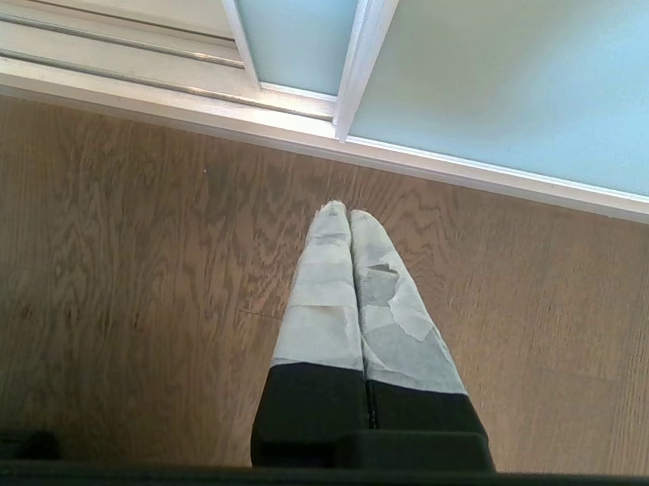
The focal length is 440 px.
Operator: So is point (643, 424) further from the camera than 400 millimetres, would you say? Answer yes or no.
Robot: yes
Operator: What distance is there between point (484, 271) and point (126, 277) in mm? Answer in a sentence.
Robot: My estimate is 497 millimetres.
Operator: So which is further, point (484, 271) or point (455, 121)? Tell me briefly.
Robot: Farther: point (484, 271)
Operator: If I drew a straight line from point (597, 55) to point (282, 44), how long would it be in mm? Answer in a sentence.
Robot: I get 249 millimetres.
Operator: Which is more close to camera, point (597, 55) or point (126, 277)? Answer in a sentence.
Robot: Point (597, 55) is closer.
Operator: Camera distance of point (282, 44) in mm? Answer in a sentence.
Robot: It's 392 millimetres away.
Operator: Does point (111, 142) fall at a range of less than 250 millimetres from the camera? Answer yes or no.
Robot: no
